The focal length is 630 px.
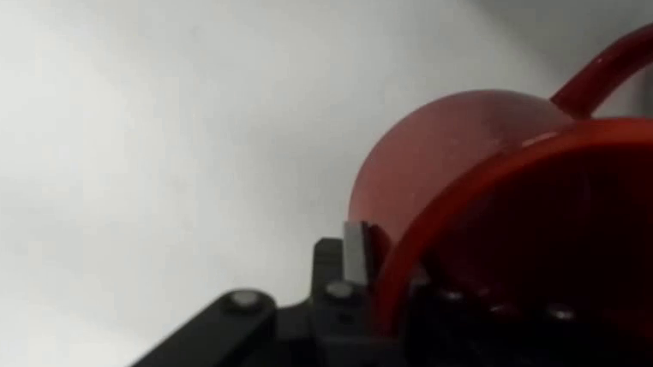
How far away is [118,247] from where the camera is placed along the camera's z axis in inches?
10.70

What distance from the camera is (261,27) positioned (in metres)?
0.242

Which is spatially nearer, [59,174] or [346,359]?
[346,359]

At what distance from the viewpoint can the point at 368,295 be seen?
5.08 inches

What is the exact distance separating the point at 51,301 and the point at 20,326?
0.074ft

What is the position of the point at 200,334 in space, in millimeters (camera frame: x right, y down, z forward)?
(-22, 27, 109)

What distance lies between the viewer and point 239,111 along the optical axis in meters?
0.253

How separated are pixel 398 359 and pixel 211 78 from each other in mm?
172

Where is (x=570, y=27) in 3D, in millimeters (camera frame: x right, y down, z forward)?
(89, -58, 247)

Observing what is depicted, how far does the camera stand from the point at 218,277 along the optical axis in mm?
278

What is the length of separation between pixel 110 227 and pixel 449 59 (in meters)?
0.158

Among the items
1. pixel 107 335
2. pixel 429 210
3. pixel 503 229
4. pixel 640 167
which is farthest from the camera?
pixel 107 335

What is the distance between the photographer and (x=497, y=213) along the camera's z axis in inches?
8.02

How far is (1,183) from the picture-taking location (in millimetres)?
260

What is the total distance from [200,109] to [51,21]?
0.221 ft

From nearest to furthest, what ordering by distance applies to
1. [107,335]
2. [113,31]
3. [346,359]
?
[346,359]
[113,31]
[107,335]

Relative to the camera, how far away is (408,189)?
0.142 meters

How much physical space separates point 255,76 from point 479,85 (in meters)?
0.087

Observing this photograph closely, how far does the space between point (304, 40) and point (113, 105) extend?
0.269 ft

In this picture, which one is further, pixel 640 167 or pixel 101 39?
pixel 101 39

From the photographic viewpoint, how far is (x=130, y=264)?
27.5 centimetres

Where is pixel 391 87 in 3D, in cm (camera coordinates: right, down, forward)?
(2.5, -3.8, 25.2)
